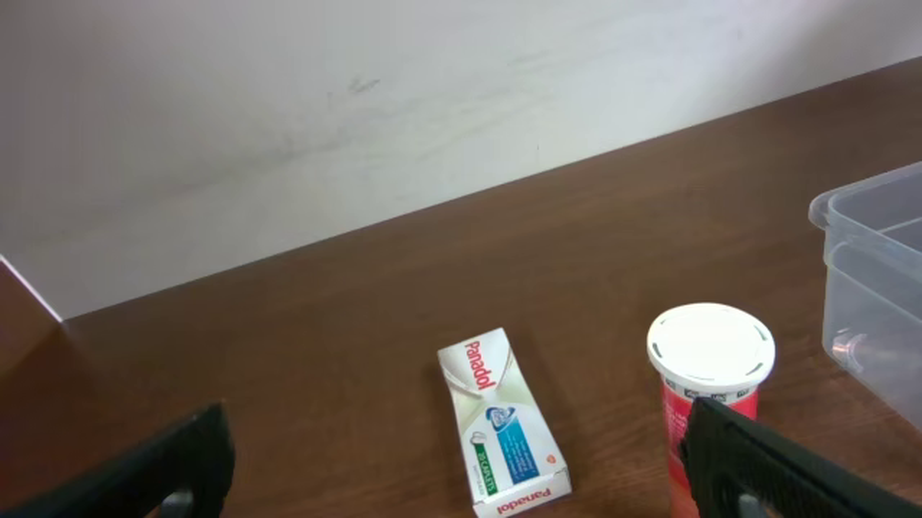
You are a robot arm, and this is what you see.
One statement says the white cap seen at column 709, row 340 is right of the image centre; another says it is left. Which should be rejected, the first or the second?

the second

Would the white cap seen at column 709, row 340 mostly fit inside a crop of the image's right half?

yes

